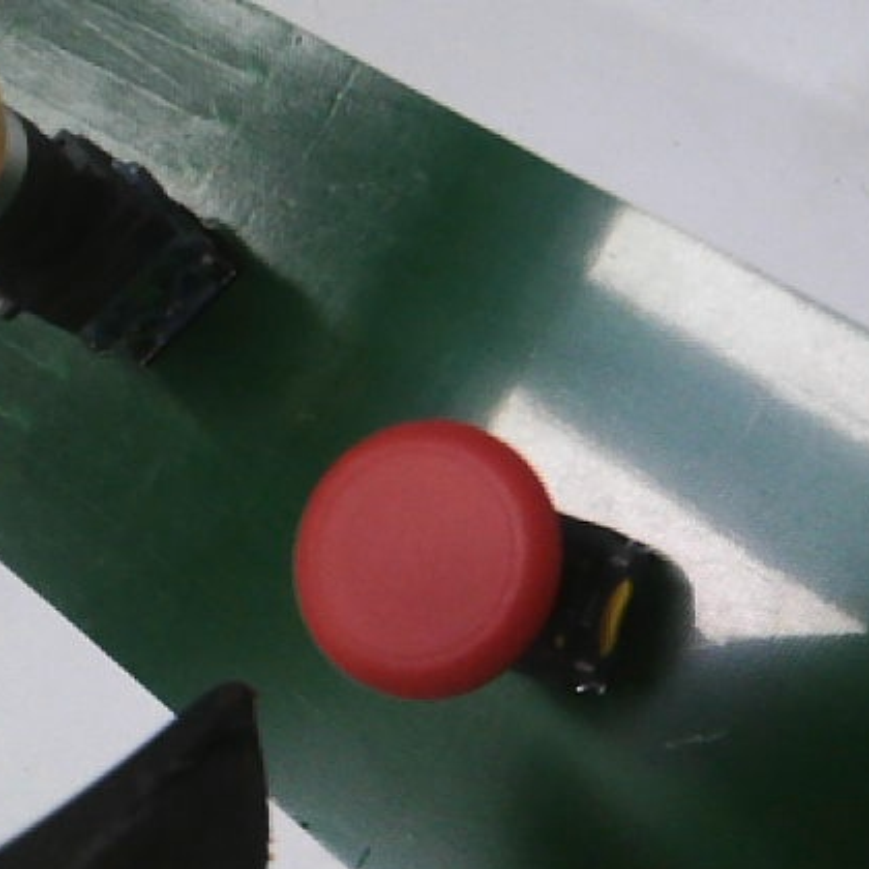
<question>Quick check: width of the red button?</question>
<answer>around 3.5 cm</answer>
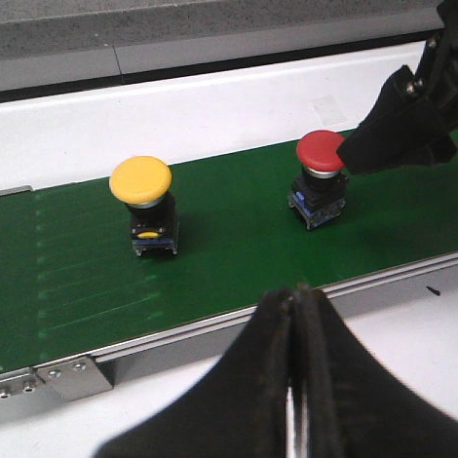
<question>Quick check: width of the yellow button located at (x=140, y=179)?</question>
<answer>around 3.6 cm</answer>
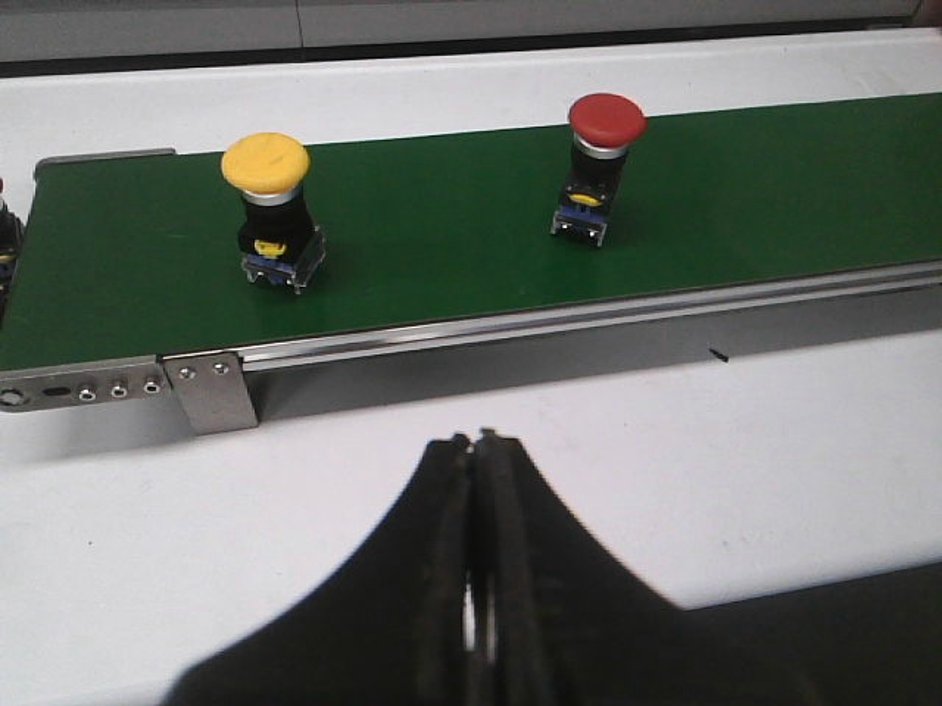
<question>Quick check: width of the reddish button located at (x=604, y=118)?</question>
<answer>around 3.6 cm</answer>
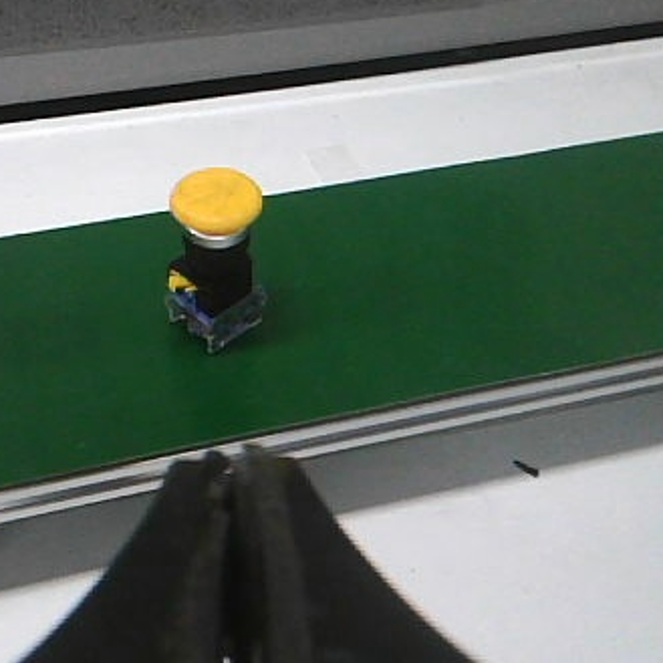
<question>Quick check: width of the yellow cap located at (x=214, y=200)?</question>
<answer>around 3.6 cm</answer>
